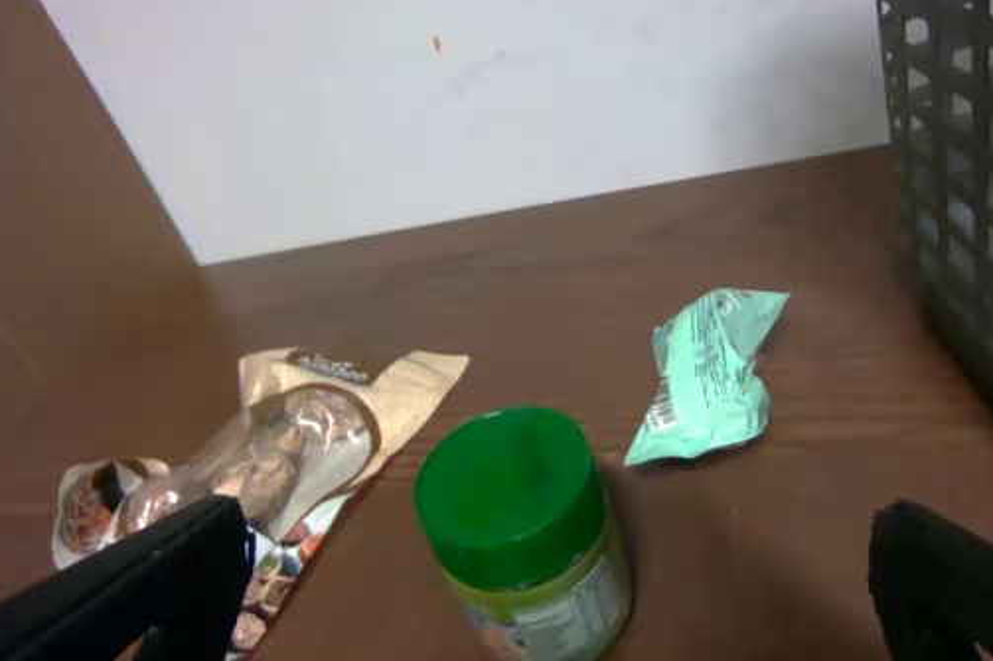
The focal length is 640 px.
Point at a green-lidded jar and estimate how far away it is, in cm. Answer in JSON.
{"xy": [516, 514], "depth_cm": 21.2}
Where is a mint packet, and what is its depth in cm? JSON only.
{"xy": [707, 407], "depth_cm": 29.3}
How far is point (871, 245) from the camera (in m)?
0.44
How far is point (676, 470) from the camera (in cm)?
31.7
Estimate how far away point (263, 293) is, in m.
0.63
